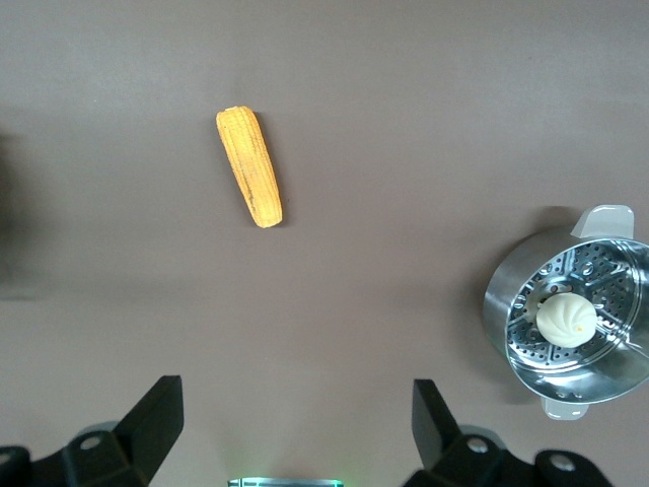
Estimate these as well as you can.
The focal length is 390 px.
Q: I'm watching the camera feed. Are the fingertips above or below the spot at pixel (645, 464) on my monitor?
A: above
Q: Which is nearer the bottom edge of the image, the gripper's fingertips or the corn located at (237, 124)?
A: the gripper's fingertips
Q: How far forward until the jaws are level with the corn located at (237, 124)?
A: about 32.9 centimetres
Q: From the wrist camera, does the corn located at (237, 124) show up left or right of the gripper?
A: left
